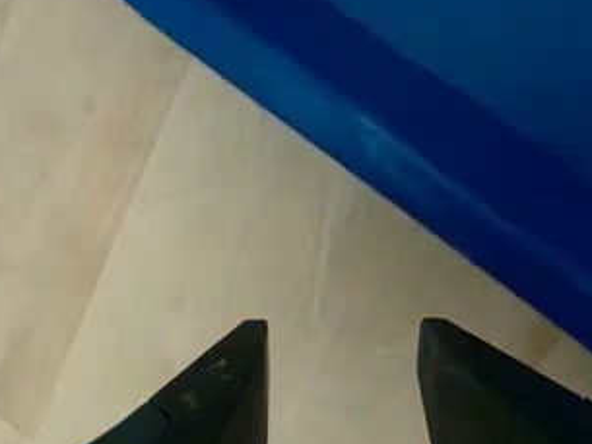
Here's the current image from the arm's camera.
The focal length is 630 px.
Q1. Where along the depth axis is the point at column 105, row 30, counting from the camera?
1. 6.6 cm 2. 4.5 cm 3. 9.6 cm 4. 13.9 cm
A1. 4

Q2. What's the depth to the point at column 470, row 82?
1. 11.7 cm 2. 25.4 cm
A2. 1

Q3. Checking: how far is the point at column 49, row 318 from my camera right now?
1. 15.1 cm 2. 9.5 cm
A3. 1

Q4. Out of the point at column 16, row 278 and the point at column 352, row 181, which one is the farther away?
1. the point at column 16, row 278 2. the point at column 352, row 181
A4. 1

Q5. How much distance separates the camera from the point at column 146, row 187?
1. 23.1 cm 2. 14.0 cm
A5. 2

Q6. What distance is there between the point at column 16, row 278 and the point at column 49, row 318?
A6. 1.3 cm

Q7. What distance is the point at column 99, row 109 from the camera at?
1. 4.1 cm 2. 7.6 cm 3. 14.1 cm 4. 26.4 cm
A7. 3

